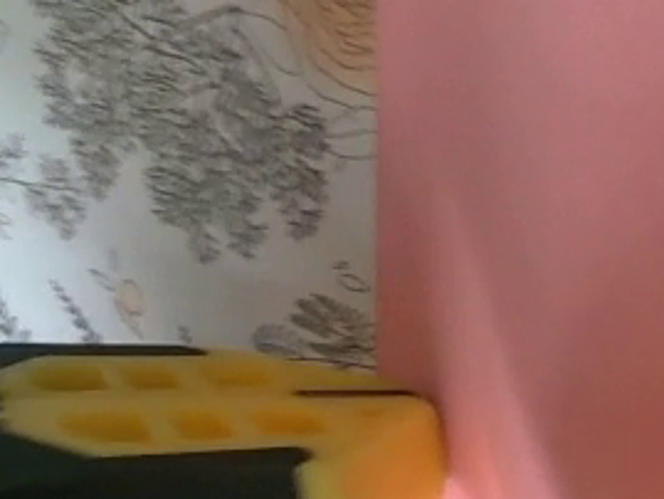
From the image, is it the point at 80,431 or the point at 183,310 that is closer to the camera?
the point at 80,431

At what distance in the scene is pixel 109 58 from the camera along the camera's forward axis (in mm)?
189

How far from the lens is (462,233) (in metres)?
0.139

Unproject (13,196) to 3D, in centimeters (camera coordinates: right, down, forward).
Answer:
(-7.1, -1.2, 22.4)

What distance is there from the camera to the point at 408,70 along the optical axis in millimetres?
140

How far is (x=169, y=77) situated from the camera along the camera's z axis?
17.8cm

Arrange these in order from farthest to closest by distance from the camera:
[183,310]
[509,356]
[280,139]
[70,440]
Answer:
[183,310]
[280,139]
[509,356]
[70,440]

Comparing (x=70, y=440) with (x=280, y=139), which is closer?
(x=70, y=440)

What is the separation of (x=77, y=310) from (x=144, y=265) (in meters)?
0.029

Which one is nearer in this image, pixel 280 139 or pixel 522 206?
pixel 522 206

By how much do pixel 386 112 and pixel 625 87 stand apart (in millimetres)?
41

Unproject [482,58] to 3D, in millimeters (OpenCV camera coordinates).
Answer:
(21, -26, 130)

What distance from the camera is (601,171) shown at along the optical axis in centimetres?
12.0

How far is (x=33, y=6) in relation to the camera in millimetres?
202

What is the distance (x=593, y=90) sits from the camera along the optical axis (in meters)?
0.118

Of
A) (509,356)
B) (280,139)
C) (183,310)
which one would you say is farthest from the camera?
(183,310)

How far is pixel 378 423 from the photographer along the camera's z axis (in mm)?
134

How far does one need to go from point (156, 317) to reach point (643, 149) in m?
0.112

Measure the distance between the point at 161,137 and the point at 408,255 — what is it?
2.36 inches

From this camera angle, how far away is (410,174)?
14.4cm

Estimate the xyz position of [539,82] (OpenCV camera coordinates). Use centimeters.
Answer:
(2.7, -2.2, 12.4)

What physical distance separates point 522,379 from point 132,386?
5.5 cm
